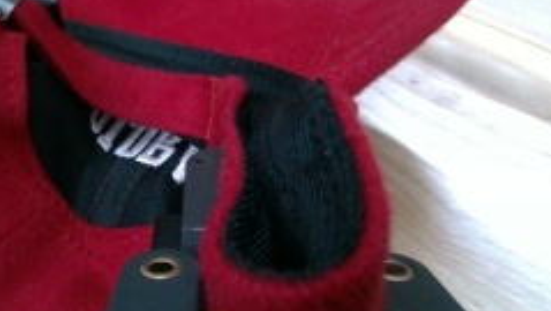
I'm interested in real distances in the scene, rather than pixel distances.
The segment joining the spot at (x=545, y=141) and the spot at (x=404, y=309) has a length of 167 millimeters.
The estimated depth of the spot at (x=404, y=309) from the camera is 73 millimeters.
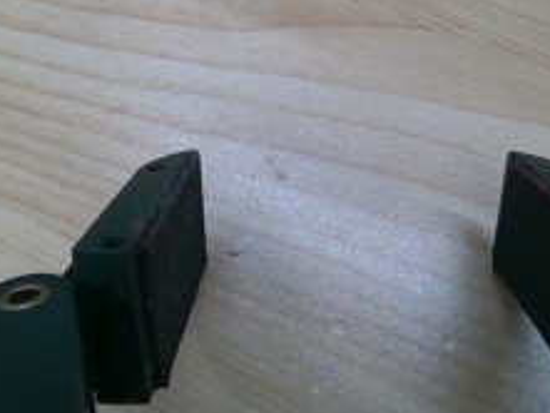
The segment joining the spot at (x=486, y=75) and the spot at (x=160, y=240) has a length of 93 millimeters.
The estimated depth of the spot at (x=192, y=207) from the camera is 89 millimeters.
